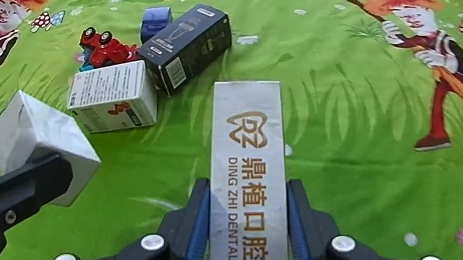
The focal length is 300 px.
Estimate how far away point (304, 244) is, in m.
0.082
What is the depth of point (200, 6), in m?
0.271
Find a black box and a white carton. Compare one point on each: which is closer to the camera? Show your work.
Black box: at (176, 55), depth ≈ 23.5 cm
White carton: at (249, 223), depth ≈ 10.6 cm
Depths: 10.6 < 23.5
Closer: white carton
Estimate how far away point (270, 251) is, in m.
0.101
